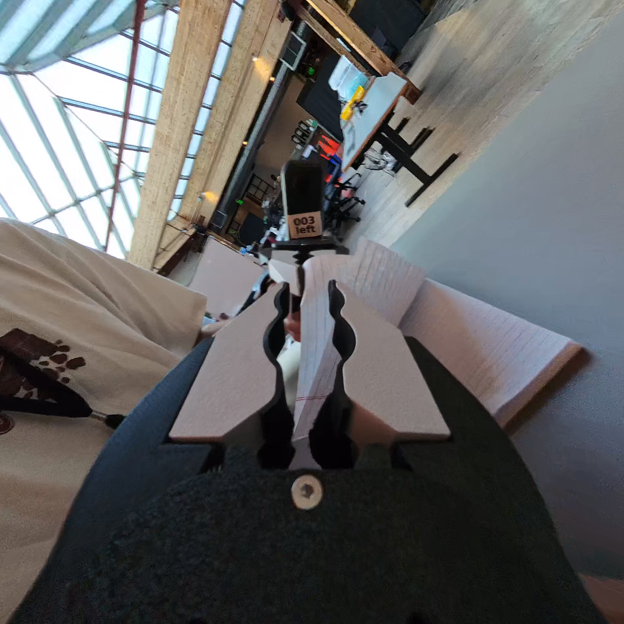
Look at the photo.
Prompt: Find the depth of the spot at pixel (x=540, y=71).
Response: 188.2 centimetres, roughly.

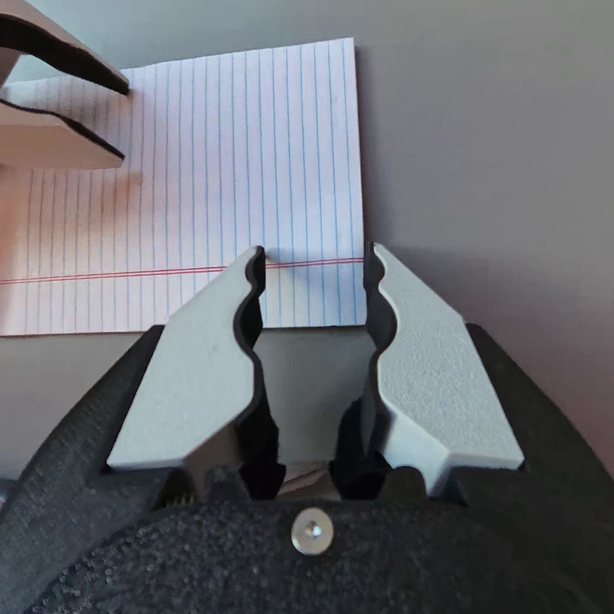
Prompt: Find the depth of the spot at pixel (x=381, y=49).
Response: 15.2 centimetres, roughly.

